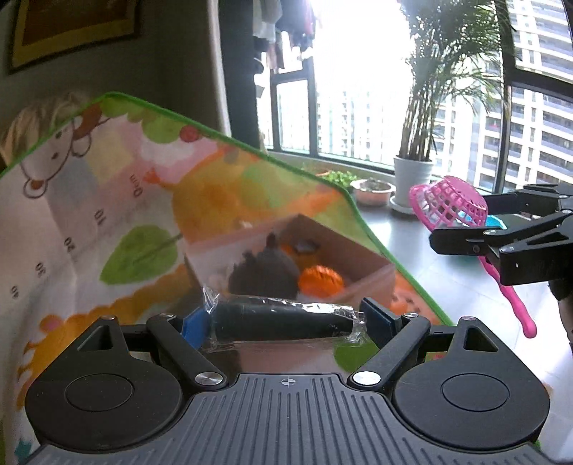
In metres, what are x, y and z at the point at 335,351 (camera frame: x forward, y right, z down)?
(0.263, 0.050, 0.123)

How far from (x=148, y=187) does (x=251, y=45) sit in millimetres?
935

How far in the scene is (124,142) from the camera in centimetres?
45.1

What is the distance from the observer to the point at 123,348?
0.217ft

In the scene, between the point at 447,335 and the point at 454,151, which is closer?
the point at 447,335

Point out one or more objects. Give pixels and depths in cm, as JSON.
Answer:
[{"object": "wrapped black cylinder", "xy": [282, 320], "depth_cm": 13.2}, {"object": "blurred box", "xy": [362, 258], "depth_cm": 32.6}]

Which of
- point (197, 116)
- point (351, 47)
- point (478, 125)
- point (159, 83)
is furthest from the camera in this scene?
point (351, 47)

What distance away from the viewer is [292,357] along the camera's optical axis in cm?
23.5

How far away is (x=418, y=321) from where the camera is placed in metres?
0.091

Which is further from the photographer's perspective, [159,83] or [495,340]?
[159,83]

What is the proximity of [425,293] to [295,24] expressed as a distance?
2098mm

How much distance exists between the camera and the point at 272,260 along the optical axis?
1.012 feet

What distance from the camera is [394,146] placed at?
225.4 centimetres

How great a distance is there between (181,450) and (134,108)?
0.609 m

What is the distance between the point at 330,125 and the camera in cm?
269.6

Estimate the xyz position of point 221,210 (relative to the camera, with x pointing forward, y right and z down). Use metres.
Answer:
(0.506, -0.127, -0.049)

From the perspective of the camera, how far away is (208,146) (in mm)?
505

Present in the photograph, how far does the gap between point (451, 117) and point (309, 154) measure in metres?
1.675
